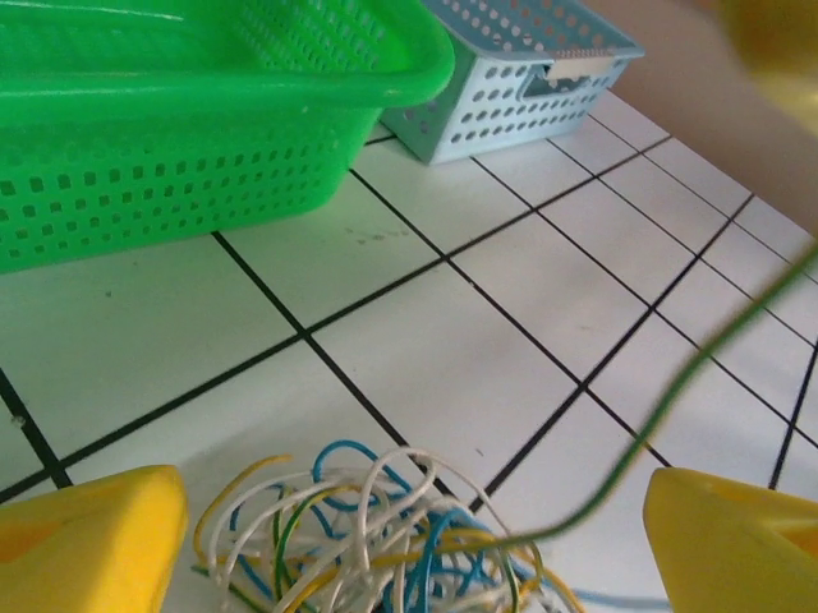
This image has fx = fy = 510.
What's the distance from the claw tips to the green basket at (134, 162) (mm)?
144 mm
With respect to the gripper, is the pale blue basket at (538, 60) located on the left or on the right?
Right
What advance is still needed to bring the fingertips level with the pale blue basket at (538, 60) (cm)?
25.8 cm
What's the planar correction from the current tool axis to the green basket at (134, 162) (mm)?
Left: 93 mm, up: 42 mm
